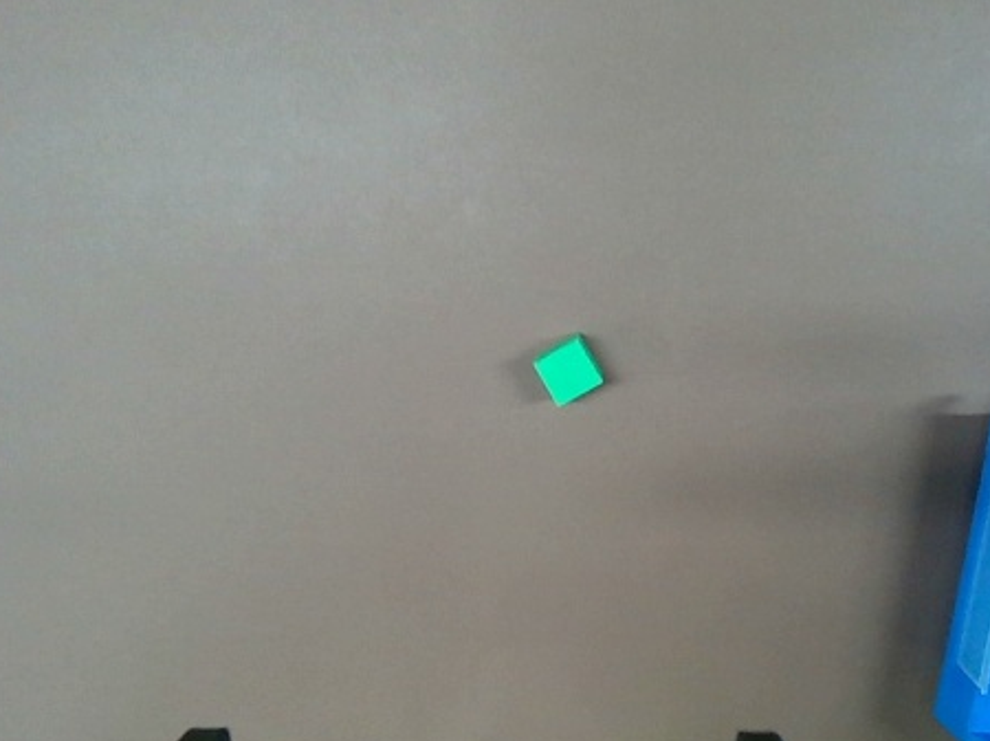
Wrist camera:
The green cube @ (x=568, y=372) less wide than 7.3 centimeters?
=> yes
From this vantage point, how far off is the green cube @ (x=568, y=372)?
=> Close to 0.581 meters.
